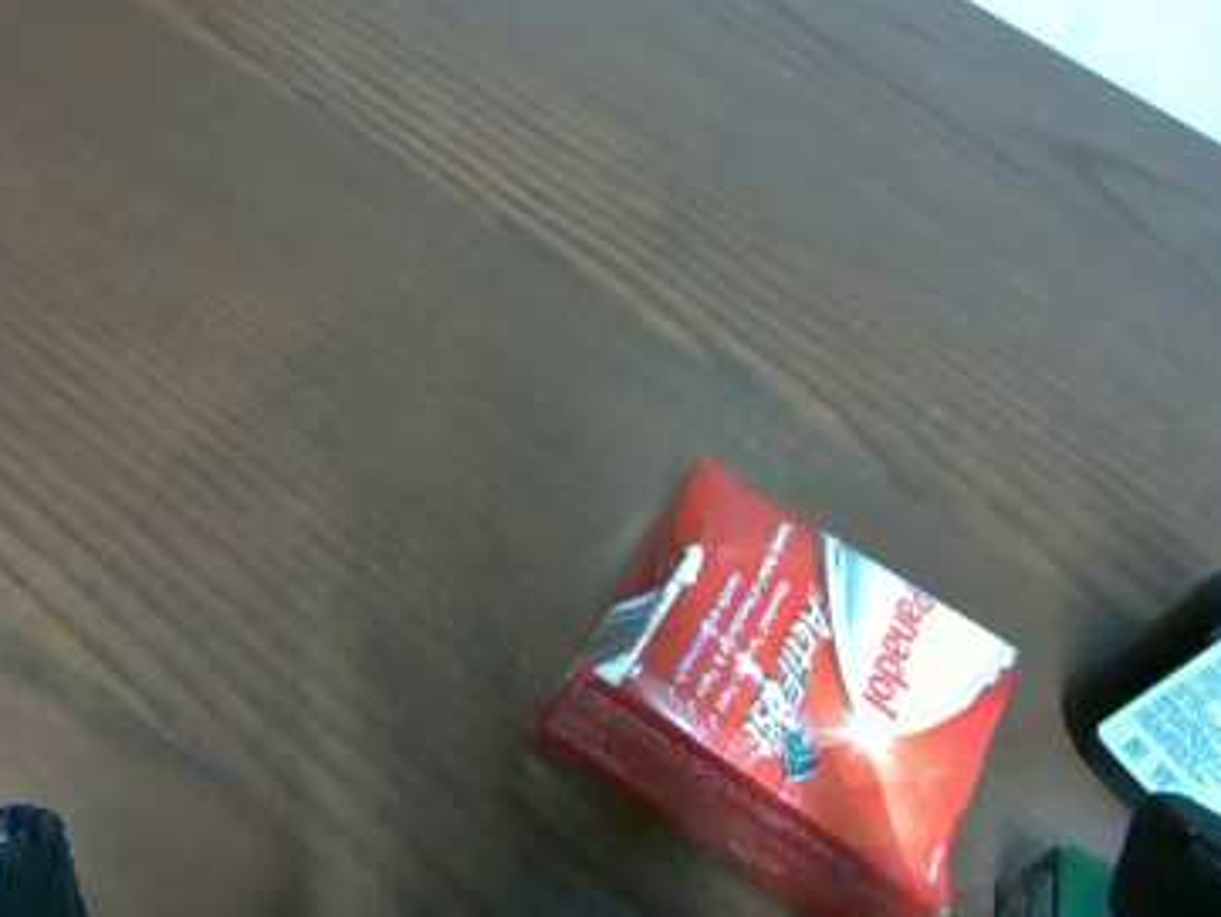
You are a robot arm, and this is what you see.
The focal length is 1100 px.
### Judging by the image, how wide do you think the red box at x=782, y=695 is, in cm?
About 8.1 centimeters across.

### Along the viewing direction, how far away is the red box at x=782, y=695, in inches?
8.6 inches, roughly.

